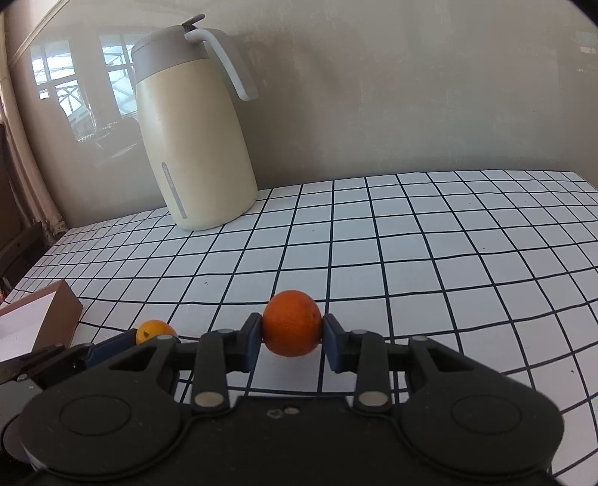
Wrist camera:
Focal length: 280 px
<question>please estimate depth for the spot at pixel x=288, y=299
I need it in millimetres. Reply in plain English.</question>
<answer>The camera sees the spot at pixel x=288, y=299 at a depth of 131 millimetres.</answer>
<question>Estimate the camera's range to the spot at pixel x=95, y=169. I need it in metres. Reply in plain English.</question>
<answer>From the viewpoint of this photo, the spot at pixel x=95, y=169 is 0.473 metres away.</answer>
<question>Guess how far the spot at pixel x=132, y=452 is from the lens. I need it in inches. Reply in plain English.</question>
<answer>The spot at pixel x=132, y=452 sits 1.4 inches from the camera.</answer>
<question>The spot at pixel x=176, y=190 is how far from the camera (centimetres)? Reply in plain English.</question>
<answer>The spot at pixel x=176, y=190 sits 31.3 centimetres from the camera.</answer>
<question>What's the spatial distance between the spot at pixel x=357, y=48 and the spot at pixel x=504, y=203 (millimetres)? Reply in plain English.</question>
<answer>The direct distance between the spot at pixel x=357, y=48 and the spot at pixel x=504, y=203 works out to 279 millimetres.</answer>
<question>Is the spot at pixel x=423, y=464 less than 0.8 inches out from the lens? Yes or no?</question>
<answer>No</answer>
